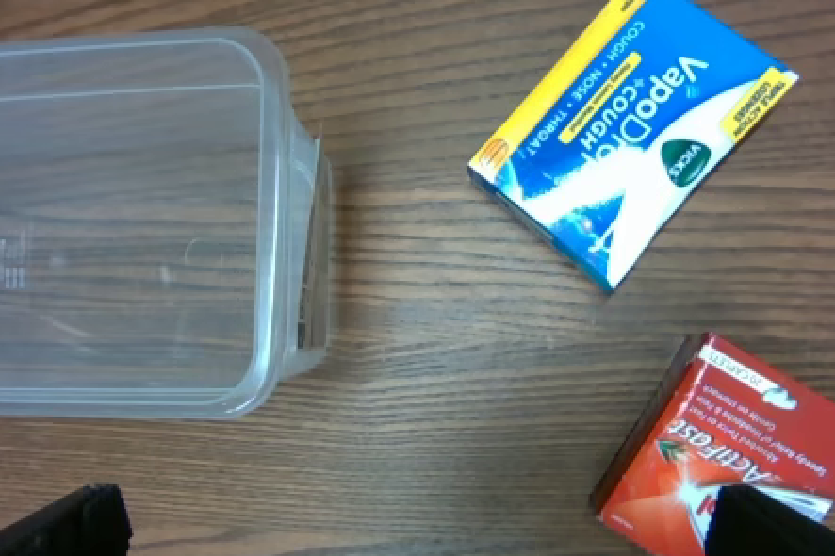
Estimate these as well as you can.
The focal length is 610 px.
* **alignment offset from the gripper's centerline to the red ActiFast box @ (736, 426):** Right 12.4 centimeters, down 7.1 centimeters.
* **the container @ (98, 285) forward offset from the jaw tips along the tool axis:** 21.8 centimeters.
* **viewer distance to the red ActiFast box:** 23.2 centimeters.
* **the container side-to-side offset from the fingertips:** Left 16.4 centimeters.
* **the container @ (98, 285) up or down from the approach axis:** Down.
